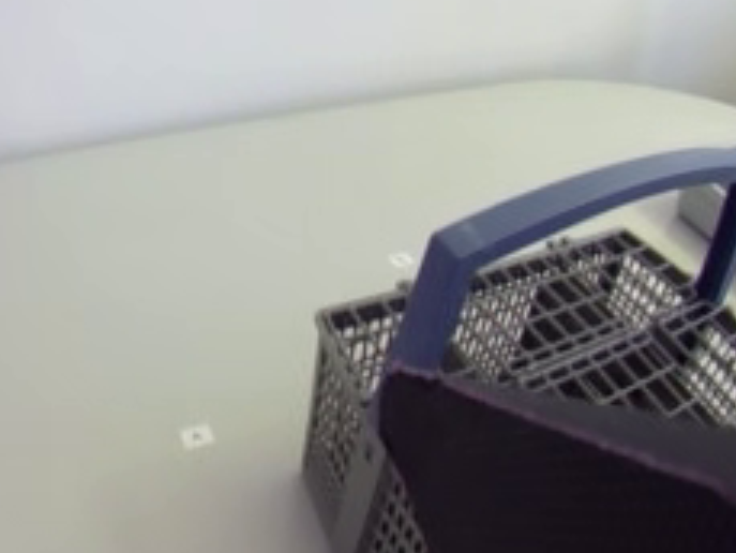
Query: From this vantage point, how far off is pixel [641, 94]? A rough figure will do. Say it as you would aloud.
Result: Thirty-seven inches
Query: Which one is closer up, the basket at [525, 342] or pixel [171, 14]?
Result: The basket at [525, 342]
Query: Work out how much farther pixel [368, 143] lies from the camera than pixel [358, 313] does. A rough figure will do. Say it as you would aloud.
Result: Fifteen inches
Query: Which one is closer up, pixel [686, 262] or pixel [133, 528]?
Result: Pixel [133, 528]
